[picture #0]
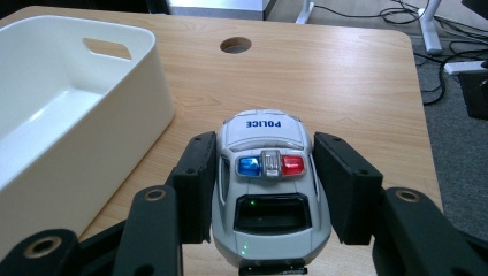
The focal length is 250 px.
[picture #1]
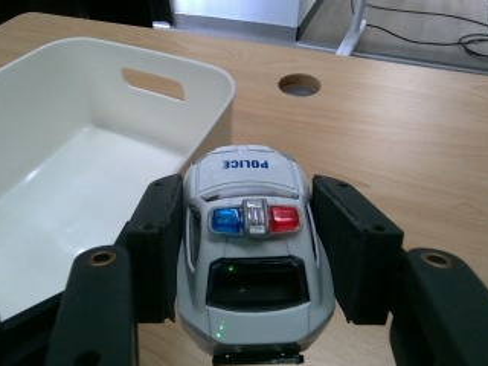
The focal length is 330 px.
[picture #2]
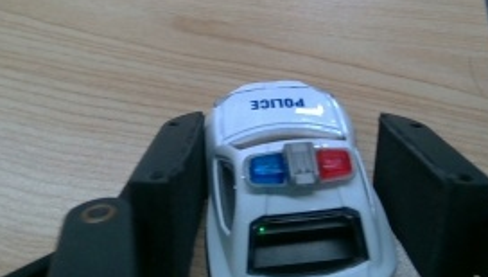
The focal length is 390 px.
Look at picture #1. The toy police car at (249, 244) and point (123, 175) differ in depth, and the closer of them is the toy police car at (249, 244).
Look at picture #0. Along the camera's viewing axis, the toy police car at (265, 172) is 82 millimeters out.
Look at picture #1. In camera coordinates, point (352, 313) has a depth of 81 millimeters.
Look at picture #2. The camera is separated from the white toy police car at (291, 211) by 71 millimeters.
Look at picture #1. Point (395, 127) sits 344 millimeters from the camera.
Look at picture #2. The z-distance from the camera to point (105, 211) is 69 millimeters.
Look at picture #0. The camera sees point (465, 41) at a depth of 1433 millimeters.
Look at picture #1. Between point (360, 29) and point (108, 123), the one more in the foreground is point (108, 123).
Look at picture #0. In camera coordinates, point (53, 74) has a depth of 320 millimeters.
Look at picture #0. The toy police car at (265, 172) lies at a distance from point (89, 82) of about 343 millimeters.
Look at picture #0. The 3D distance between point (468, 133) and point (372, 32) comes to 977 millimeters.
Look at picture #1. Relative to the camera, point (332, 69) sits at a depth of 419 millimeters.
